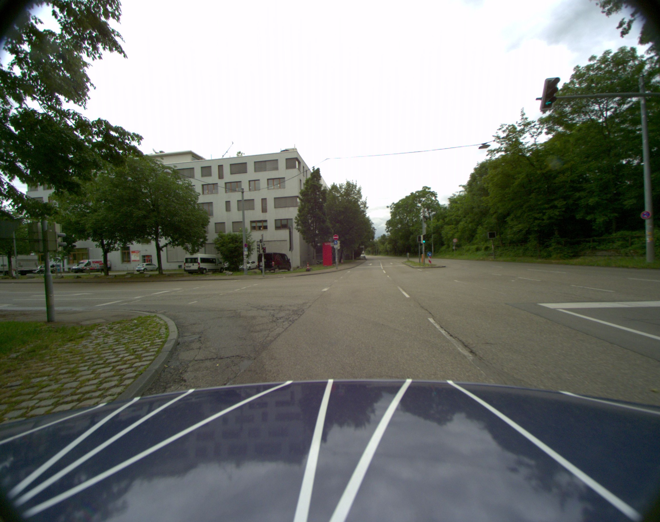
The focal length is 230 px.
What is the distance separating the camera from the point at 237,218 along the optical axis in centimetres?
4309

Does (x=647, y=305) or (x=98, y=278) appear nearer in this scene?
(x=647, y=305)

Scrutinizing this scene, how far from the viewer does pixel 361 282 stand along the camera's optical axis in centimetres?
1379

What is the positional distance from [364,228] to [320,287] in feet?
94.6

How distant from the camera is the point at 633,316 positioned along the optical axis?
5.00 metres

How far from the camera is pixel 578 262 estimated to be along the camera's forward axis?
52.6 feet

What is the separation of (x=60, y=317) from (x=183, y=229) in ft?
64.2

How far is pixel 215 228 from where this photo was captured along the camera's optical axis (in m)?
43.9

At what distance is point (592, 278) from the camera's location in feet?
34.8

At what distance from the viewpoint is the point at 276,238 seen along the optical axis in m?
42.1

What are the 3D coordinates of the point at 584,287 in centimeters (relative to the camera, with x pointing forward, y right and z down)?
(839, 916, 88)

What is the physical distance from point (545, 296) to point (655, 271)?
33.4 ft

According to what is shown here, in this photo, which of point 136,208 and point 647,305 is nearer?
point 647,305

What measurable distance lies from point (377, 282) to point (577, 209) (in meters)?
17.6

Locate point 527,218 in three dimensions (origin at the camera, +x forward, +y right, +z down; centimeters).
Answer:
(2095, 1772, -408)

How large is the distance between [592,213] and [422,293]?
1777 cm

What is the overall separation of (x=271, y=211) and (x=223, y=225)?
32.1 ft

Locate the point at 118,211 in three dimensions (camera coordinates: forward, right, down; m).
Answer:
(23.03, -21.13, -5.20)

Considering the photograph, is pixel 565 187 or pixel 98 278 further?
pixel 98 278

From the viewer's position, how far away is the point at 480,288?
31.0ft

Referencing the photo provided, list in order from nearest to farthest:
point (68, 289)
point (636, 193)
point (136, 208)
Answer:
point (636, 193) < point (68, 289) < point (136, 208)

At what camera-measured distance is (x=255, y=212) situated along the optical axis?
139ft

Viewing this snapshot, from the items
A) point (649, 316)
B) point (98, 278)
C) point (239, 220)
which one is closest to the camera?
point (649, 316)
